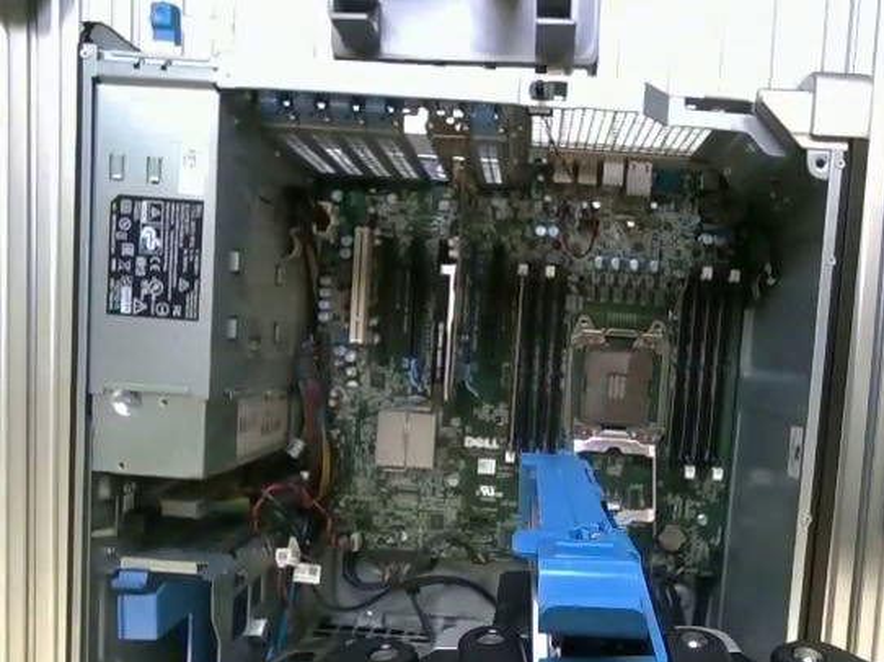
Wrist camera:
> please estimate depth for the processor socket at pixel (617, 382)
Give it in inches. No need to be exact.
The processor socket at pixel (617, 382) sits about 20in away.
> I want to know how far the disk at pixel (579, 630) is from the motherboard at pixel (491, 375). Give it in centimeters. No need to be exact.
Estimated: 39cm.
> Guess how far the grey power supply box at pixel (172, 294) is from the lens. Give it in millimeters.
349mm, roughly.
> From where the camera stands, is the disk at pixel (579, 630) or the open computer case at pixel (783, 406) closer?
The disk is closer to the camera.
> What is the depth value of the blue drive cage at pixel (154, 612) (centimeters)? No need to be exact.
It's about 37cm away.
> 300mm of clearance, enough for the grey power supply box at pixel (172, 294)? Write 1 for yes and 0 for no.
1
